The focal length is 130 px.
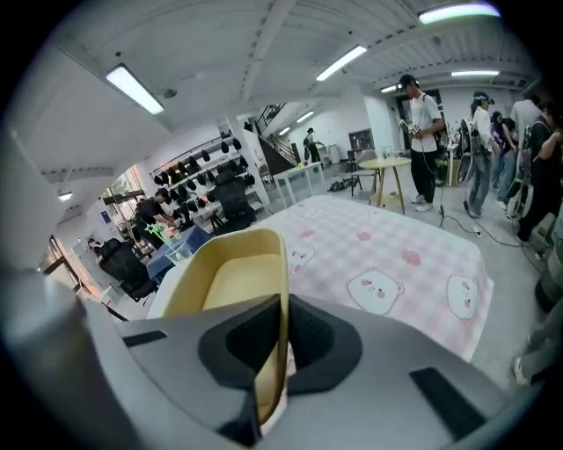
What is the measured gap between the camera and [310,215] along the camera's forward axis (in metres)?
0.521

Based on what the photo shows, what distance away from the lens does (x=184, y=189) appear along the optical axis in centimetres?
243.8

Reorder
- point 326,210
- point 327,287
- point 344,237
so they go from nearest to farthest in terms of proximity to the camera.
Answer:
point 327,287, point 344,237, point 326,210

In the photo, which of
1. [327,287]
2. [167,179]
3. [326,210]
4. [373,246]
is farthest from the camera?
[167,179]

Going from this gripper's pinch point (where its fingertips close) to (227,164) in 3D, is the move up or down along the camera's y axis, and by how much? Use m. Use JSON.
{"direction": "up", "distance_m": 1.423}

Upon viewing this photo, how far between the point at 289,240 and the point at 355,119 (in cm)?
505.6

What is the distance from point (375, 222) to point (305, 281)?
0.269m

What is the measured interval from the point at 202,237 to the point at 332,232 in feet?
6.105

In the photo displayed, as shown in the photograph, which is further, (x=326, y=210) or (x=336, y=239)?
(x=326, y=210)

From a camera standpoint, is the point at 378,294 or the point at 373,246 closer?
the point at 378,294

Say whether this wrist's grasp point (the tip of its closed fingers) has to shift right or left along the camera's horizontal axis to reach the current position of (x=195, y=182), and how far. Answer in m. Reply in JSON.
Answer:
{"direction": "left", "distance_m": 1.927}

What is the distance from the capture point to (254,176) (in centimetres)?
326.8

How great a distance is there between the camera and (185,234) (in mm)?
1508

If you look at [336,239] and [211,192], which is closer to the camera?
[336,239]

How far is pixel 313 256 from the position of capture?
0.328 m

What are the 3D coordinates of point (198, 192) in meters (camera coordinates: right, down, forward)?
(-1.881, -0.782, 2.616)

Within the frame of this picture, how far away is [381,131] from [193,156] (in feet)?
18.066

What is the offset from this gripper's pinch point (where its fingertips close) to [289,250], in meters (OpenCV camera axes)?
(0.027, 0.013, 0.272)

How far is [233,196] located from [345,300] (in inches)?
79.41

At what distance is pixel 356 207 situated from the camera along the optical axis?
450 mm

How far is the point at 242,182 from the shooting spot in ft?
6.207

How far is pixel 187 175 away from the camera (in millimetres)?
2467

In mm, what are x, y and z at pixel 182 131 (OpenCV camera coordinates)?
(-2564, -2472, 2460)

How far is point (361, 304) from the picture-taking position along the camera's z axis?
187mm

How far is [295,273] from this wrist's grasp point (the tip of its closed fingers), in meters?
0.204

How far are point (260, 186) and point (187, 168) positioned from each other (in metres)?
1.854

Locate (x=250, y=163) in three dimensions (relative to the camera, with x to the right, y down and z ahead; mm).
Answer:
(-820, -1608, 3088)
